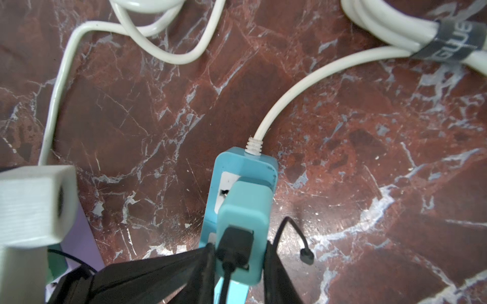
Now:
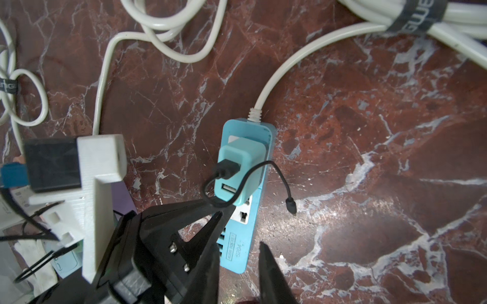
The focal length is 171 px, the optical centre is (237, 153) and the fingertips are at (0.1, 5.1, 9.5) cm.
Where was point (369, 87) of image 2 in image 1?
[390, 109]
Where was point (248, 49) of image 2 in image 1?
[249, 55]
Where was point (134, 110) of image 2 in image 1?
[101, 117]
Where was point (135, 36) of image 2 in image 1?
[108, 27]
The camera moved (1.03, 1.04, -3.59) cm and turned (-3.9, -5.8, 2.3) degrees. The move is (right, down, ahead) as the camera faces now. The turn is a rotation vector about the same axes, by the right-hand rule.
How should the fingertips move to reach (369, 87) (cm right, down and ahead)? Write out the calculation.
Same point in image 1: (390, 109)
Lens distortion: small
With the camera's turn undone = (390, 109) rotated by (3.9, 5.8, -2.3) degrees = (426, 84)
Parallax in x = 426 - 369 = 57 px
Pixels from centre = 426 - 237 = 189 px
Depth = (focal length * move right - pixels from centre * move ahead) / parallax = (171 * 1.03 - 189 * (-3.59)) / 57 = (176.13 - (-678.51)) / 57 = 854.64 / 57 = 15.0 cm
Right of the camera ~ 11.6 cm
Down from the camera ~ -5.4 cm
From the fingertips = (right, down, depth) - fingertips = (11.6, -5.4, 15.0) - (0.1, 5.1, 9.5) = (11.5, -10.5, 5.5) cm
Would closing now pinch that exact spot? no
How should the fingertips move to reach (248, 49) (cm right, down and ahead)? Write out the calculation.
Same point in image 1: (249, 55)
Lens distortion: small
With the camera's turn undone = (249, 55) rotated by (3.9, 5.8, -2.3) degrees = (263, 37)
Parallax in x = 263 - 248 = 15 px
Pixels from centre = 263 - 237 = 26 px
Depth = (focal length * move right - pixels from centre * move ahead) / parallax = (171 * 1.03 - 26 * (-3.59)) / 15 = (176.13 - (-93.34)) / 15 = 269.47 / 15 = 18.0 cm
Right of the camera ~ 1.2 cm
Down from the camera ~ -10.2 cm
From the fingertips = (right, down, depth) - fingertips = (1.2, -10.2, 18.0) - (0.1, 5.1, 9.5) = (1.1, -15.3, 8.5) cm
Would closing now pinch that exact spot? no
